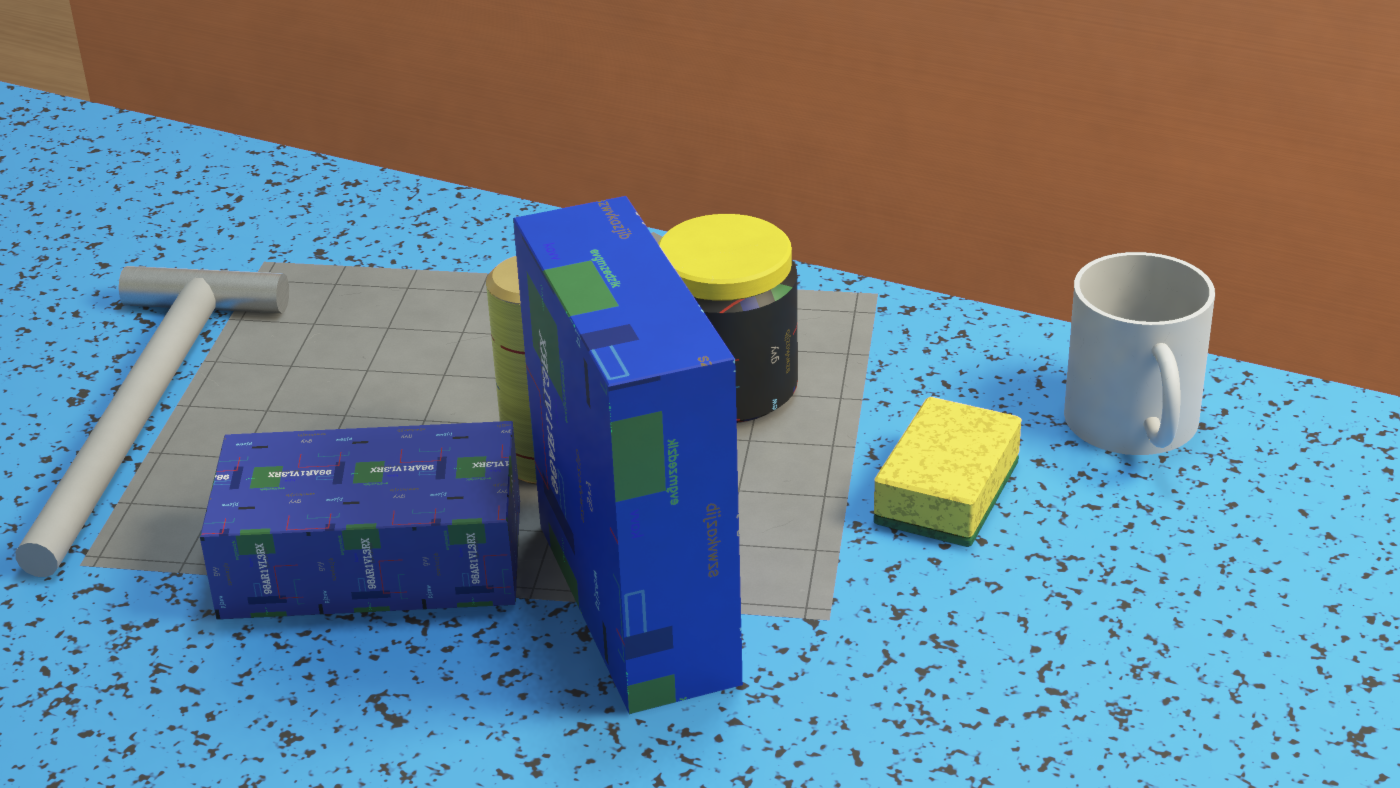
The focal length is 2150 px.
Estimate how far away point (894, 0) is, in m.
1.67
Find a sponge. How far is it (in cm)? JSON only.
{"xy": [947, 471], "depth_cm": 122.8}
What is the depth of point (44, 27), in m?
3.76
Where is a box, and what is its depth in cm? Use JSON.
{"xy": [363, 520], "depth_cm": 116.3}
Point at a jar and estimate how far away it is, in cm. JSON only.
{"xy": [744, 300], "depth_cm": 128.1}
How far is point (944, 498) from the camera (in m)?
1.21
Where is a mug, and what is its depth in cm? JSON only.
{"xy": [1138, 362], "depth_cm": 125.5}
